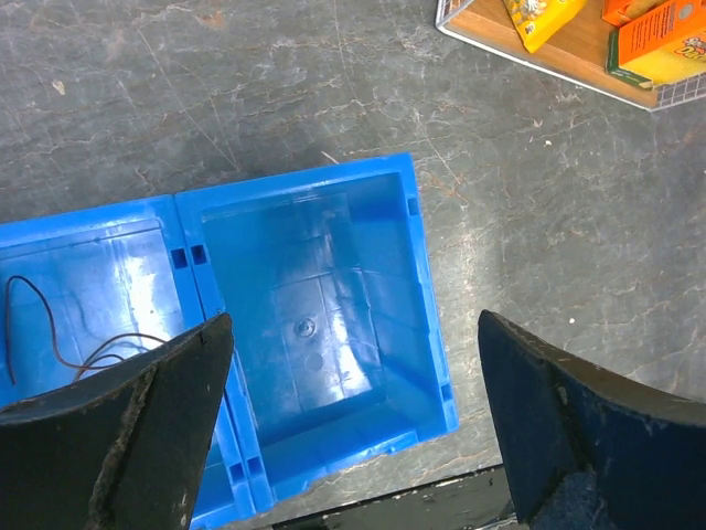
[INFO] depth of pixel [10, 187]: 30.5 centimetres
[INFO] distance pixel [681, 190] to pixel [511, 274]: 28.5 centimetres
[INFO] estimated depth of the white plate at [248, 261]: No white plate in view
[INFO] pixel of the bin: [427, 276]
